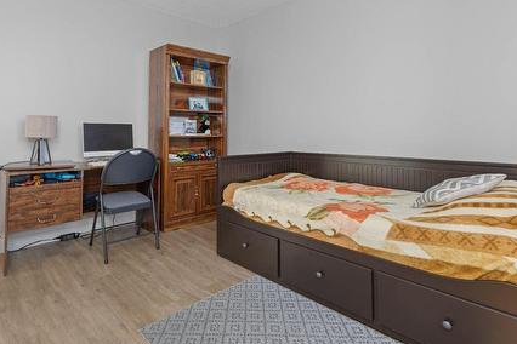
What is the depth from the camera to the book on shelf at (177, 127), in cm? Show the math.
Opposite edges: (177, 116), (177, 135)
Real size across the view ≈ 21.9 cm
Size in the image = 135 − 116 = 19 px
Focal length ≈ 300 px
Depth = focal length × real size / size in the image = 300 × 21.9 / 19 = 345.8 cm
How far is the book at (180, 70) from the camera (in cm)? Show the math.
Opposite edges: (177, 60), (182, 82)
Real size across the view ≈ 25.7 cm
Size in the image = √((182 − 177)² + (82 − 60)²) = 23 px
Depth = focal length × real size / size in the image = 300 × 25.7 / 23 = 335.2 cm
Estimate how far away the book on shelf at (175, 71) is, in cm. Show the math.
Opposite edges: (174, 59), (176, 82)
Real size across the view ≈ 25.6 cm
Size in the image = √((176 − 174)² + (82 − 59)²) = 23 px
Depth = focal length × real size / size in the image = 300 × 25.6 / 23 = 333.9 cm
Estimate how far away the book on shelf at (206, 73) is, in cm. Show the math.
Opposite edges: (199, 59), (207, 86)
Real size across the view ≈ 35.0 cm
Size in the image = √((207 − 199)² + (86 − 59)²) = 28 px
Depth = focal length × real size / size in the image = 300 × 35.0 / 28 = 375.0 cm
